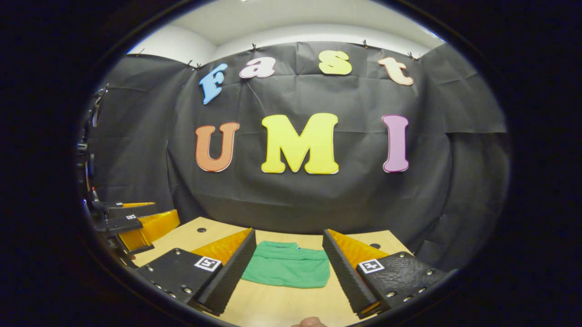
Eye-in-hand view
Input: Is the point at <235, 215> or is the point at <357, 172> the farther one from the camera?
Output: point at <235, 215>
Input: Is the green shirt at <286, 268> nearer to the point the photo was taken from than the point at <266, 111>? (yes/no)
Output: Yes
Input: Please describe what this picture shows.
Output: The fisheye view shows a gripper's two jaws on either side of a folded piece of fabric on a light wooden table, with large decorative letters mounted on a dark backdrop behind it.
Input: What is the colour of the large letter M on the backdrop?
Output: Yellow.
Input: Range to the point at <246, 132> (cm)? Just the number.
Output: 72.0
